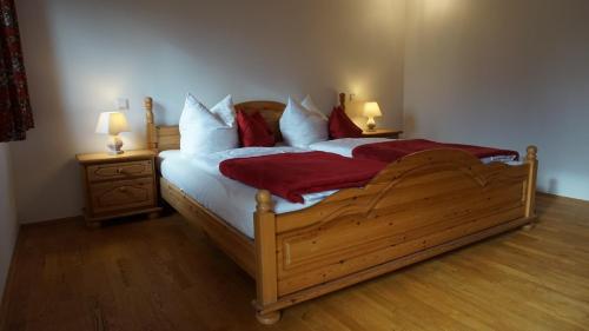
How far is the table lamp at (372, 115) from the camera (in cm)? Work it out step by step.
Edges: (368, 101), (374, 130)
Actual size ~ 37.1 cm
Size in pixels = sqrt((374 - 368)**2 + (130 - 101)**2) = 30 px
Focal length ~ 400 px
Distance = focal length * actual size / size in pixels = 400 * 37.1 / 30 = 494.7 cm
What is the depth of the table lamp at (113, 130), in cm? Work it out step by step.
Edges: (115, 111), (115, 154)
Actual size ~ 37.7 cm
Size in pixels = 154 - 111 = 43 px
Distance = focal length * actual size / size in pixels = 400 * 37.7 / 43 = 350.7 cm
